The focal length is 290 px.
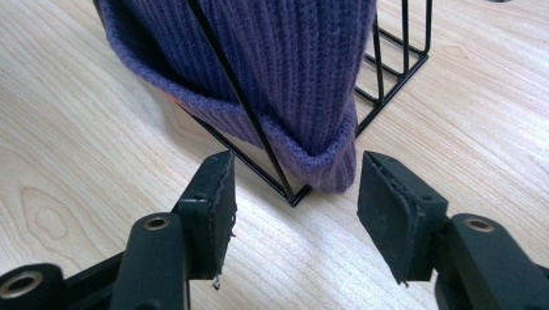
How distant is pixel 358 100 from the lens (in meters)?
0.205

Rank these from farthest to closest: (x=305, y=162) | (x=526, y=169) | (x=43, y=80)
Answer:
(x=43, y=80)
(x=526, y=169)
(x=305, y=162)

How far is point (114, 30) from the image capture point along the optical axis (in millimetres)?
161

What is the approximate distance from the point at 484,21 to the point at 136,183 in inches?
11.79

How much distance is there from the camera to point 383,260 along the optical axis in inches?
6.26

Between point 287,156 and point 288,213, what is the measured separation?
54mm

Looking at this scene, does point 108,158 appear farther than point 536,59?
No

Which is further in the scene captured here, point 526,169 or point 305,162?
point 526,169

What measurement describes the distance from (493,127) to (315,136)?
15.6cm

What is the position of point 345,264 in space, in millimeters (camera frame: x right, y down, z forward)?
(39, 61, 158)

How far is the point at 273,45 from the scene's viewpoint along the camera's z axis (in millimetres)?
76

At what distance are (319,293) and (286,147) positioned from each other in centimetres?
8.5

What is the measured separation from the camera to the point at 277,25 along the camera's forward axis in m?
0.071

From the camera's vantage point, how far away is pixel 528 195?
174 mm

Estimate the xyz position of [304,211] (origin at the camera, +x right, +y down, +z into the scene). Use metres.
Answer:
(0.018, 0.034, 0.170)

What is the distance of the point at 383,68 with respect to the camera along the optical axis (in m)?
0.214

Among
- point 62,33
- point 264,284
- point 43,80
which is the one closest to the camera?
point 264,284

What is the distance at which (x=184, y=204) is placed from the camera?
7.1 centimetres

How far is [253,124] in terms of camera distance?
0.124m

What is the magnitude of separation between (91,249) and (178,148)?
0.076 m

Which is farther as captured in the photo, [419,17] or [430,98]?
[419,17]

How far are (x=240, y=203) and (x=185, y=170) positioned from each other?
42 mm

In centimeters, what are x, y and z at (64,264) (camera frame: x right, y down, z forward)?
(-11.7, 6.1, 15.7)
